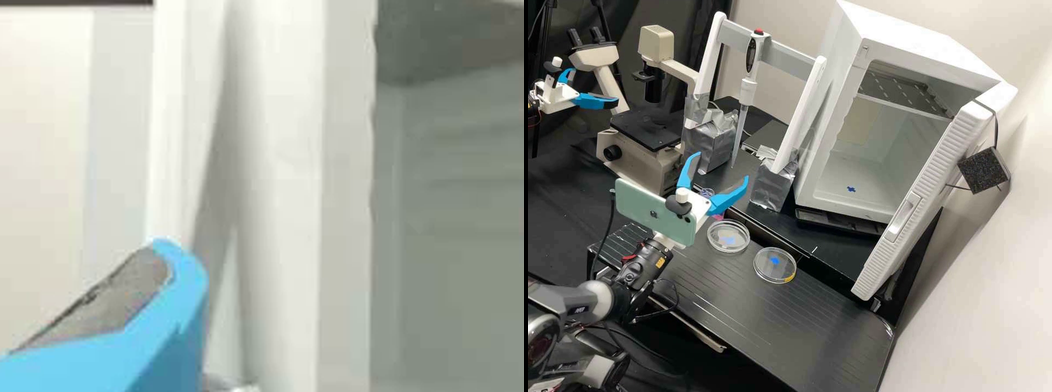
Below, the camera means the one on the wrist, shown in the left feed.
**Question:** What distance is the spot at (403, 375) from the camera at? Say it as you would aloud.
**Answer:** six hundred ninety-five millimetres

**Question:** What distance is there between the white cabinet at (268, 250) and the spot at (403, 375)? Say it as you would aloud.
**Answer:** three hundred twenty-five millimetres

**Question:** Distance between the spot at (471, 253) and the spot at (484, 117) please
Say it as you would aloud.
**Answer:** one hundred fifteen millimetres

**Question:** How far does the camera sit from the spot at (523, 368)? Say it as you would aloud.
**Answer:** six hundred twenty-two millimetres

